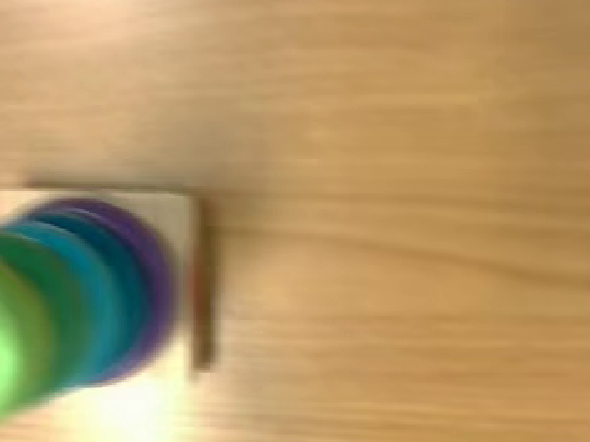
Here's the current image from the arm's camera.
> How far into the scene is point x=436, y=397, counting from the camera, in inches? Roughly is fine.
~11in
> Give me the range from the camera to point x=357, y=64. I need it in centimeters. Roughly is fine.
~28cm
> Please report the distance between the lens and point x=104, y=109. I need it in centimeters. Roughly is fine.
~30cm
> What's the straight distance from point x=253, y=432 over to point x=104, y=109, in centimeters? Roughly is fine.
~16cm
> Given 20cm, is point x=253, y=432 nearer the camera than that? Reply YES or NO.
NO
